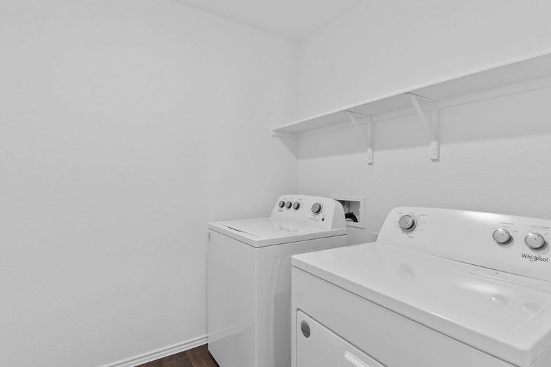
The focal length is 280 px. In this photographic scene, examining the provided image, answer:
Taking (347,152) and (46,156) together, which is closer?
(46,156)

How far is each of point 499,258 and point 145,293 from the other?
180 centimetres

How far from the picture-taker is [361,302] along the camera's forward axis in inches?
31.8

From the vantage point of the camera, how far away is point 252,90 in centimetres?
213

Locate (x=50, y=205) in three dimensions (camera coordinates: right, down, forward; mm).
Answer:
(-1202, 120, 1464)

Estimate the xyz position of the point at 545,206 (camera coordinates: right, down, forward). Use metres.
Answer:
(1.02, 0.09, 1.08)

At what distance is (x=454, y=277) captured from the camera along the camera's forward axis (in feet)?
2.92

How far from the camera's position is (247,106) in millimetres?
2099

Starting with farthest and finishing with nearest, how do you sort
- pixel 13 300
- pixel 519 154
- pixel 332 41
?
1. pixel 332 41
2. pixel 13 300
3. pixel 519 154

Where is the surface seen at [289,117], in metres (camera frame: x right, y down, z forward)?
(0.12, -0.55, 2.34)

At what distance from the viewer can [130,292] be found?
167 cm

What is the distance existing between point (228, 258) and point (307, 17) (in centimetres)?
173

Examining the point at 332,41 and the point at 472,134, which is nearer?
the point at 472,134

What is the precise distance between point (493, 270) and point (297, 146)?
163 cm

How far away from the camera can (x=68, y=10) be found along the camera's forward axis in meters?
1.50

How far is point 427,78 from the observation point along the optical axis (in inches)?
57.6

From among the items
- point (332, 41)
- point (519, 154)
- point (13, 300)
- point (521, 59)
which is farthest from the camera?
point (332, 41)

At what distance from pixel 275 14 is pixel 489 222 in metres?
1.79

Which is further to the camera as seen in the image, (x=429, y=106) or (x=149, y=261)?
(x=149, y=261)

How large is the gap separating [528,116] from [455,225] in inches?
20.3

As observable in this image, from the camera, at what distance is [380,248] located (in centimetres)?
127

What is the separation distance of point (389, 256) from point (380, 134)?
826 mm

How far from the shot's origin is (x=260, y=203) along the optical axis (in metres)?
2.16
